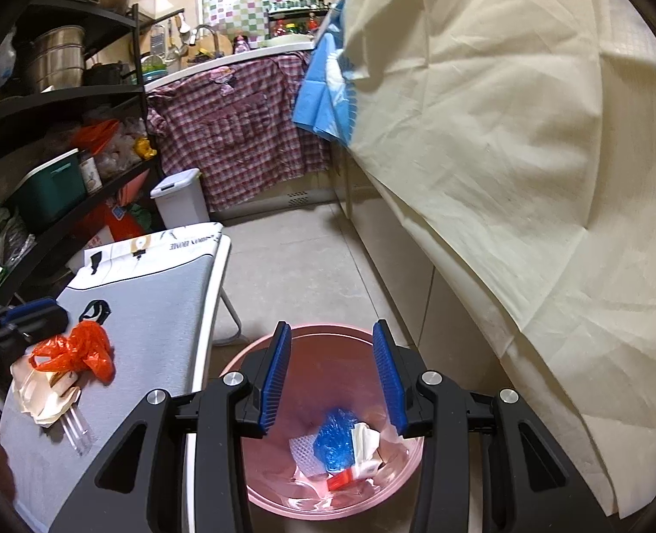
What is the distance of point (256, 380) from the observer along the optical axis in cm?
7.9

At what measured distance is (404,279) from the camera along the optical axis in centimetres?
51.7

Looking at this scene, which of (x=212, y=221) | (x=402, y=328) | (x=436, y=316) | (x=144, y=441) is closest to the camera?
(x=144, y=441)

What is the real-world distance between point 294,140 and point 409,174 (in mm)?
966

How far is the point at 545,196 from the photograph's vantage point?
10.2 cm

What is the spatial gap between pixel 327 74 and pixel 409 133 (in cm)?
45.3

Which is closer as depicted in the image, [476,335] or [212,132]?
[476,335]

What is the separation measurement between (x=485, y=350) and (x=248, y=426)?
28.4 cm

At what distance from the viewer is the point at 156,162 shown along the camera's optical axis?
983 mm

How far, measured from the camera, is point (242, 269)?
3.170 feet

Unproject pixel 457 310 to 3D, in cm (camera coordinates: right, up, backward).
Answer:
(16.9, -5.8, -31.6)

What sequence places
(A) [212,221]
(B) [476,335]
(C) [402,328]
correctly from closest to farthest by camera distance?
(B) [476,335], (C) [402,328], (A) [212,221]

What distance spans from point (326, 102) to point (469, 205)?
0.672m

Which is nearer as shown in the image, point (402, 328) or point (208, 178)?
point (402, 328)

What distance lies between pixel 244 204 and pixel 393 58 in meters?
1.131

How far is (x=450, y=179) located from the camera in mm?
193

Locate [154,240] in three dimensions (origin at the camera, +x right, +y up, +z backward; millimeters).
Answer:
(-384, 58, -498)

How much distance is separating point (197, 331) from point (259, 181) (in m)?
1.002

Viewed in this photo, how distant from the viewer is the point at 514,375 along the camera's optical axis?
122mm

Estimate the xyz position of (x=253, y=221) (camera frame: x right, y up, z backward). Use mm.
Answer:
(-366, 222, -1266)

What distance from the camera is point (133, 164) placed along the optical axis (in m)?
0.895

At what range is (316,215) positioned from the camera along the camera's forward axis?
4.119 ft

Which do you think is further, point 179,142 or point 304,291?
point 179,142
